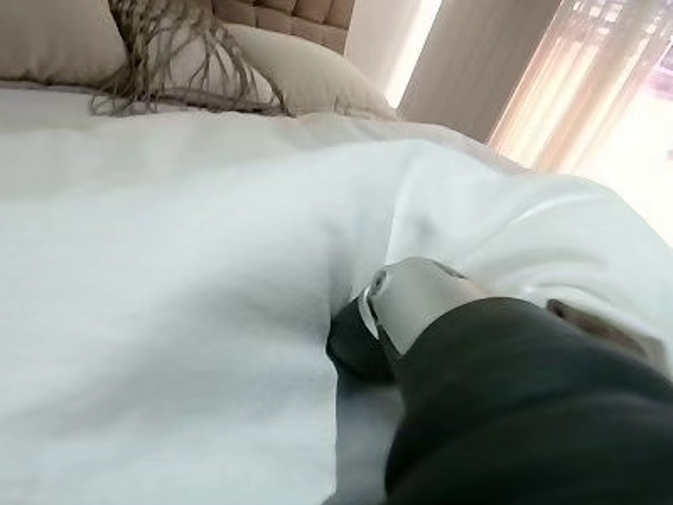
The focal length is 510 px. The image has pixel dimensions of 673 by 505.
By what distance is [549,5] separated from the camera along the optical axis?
2369mm

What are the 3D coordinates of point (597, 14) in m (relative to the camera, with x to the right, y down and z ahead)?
(1.032, -0.949, 2.315)

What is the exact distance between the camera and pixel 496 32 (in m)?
2.48

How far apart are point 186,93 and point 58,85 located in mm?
229

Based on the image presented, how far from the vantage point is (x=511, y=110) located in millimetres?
2602

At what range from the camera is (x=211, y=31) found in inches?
42.60

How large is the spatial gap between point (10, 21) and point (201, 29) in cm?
37.1

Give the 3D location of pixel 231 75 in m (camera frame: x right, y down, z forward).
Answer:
(-0.215, -0.360, 1.064)

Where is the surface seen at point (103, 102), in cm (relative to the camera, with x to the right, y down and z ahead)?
(-39.2, -25.3, 85.2)

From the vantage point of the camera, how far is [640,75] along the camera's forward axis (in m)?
2.31

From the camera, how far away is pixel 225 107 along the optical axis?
106.5 centimetres

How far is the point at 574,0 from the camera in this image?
2.33 m

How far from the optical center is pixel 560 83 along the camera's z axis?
2.47m

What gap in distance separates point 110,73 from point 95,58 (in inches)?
1.32

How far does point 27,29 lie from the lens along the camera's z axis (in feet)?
2.59
